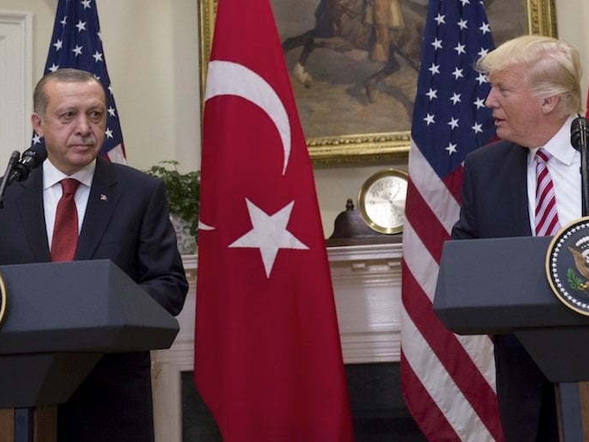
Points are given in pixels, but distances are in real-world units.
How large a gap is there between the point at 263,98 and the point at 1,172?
176 centimetres

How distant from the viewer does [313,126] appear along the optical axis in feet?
15.8

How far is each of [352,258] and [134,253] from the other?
1954 millimetres

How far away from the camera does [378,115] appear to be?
475 centimetres

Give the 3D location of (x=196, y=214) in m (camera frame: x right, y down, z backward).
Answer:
(-0.48, -0.03, -4.58)

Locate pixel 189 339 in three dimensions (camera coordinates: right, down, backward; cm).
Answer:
(-52, 59, -461)

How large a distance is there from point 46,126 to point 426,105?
1.87 m

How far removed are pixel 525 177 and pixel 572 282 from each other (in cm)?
74

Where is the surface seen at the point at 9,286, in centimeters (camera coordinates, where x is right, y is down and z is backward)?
(-58, 13, -190)

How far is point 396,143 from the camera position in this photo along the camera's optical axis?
4.70 m

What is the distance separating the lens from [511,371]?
2.28 metres

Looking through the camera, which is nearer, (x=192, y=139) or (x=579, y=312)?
(x=579, y=312)

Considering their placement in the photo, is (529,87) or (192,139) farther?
(192,139)

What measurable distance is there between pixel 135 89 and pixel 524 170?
304 cm

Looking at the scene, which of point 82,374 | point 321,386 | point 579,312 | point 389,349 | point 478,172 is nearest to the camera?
point 579,312

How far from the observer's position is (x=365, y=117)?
4.76 metres

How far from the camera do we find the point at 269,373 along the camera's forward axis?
3.70 m

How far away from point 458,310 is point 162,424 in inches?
121

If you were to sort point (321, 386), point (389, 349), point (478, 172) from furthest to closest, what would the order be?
point (389, 349) > point (321, 386) > point (478, 172)

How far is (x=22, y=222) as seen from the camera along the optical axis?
2531 mm

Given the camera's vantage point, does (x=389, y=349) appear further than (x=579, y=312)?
Yes

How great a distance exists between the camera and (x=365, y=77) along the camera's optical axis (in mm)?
4786

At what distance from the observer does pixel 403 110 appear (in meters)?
4.74
